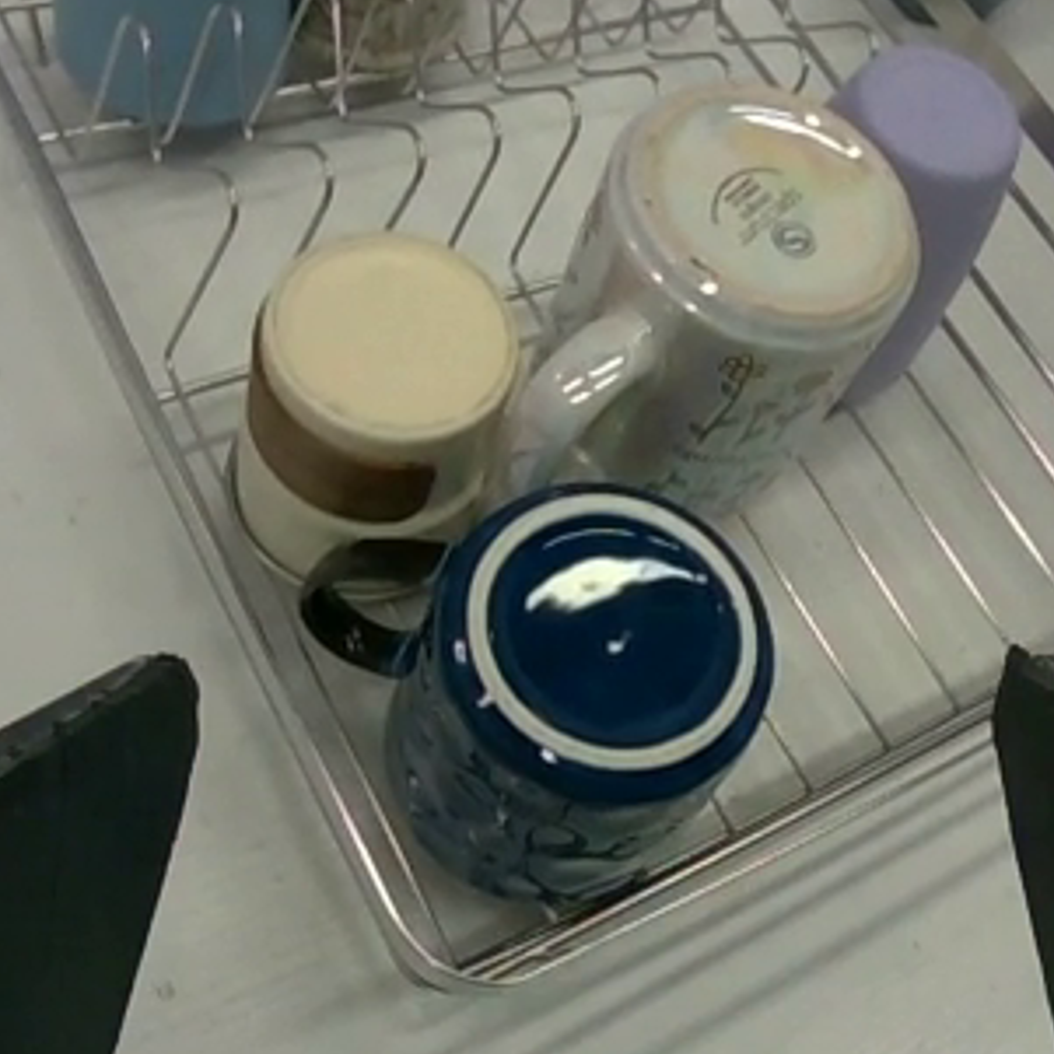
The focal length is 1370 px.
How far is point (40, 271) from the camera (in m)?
0.451
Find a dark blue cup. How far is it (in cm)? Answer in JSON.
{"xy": [586, 670], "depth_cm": 31.2}
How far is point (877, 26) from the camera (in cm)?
62.6
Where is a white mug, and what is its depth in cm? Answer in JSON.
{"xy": [744, 267], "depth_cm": 34.1}
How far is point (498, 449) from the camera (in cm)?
34.9
